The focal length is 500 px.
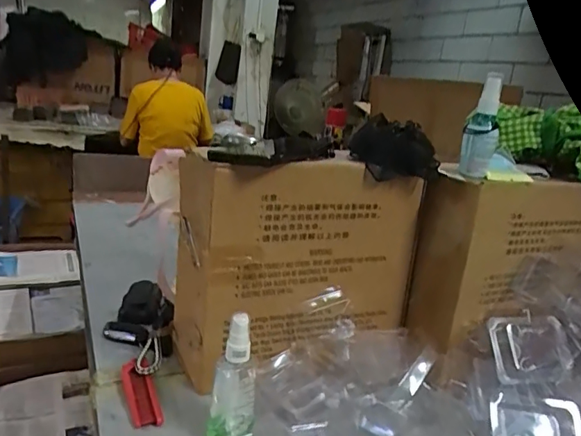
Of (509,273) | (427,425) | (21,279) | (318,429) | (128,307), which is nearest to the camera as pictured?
(318,429)

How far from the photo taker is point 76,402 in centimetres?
110.2

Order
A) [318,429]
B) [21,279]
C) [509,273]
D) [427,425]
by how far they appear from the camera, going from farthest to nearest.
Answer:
[21,279]
[509,273]
[427,425]
[318,429]

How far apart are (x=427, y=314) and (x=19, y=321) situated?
1.138m

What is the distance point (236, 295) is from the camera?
0.567m

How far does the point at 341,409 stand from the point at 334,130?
1205mm

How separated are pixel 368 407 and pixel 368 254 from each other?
7.15 inches

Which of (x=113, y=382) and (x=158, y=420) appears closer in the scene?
(x=158, y=420)

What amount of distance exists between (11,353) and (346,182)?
0.979m

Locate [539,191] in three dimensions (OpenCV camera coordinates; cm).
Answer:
(31.0, -3.3, 62.6)

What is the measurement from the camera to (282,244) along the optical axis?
22.67 inches

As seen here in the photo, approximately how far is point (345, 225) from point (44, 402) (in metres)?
0.859

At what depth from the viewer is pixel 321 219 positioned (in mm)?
586

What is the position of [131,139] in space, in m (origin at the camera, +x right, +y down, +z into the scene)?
(-0.844, -0.418, 2.664)

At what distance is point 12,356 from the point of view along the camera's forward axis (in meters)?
1.153

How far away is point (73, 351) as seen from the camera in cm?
122.2

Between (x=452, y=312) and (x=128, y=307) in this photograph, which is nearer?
(x=452, y=312)

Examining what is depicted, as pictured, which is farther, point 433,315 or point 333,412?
point 433,315

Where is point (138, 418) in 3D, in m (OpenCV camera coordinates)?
(-0.159, 0.210, 0.525)

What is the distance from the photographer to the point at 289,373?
594mm

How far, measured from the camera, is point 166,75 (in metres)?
2.590

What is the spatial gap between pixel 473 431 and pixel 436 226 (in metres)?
0.244

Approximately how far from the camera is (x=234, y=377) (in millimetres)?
491
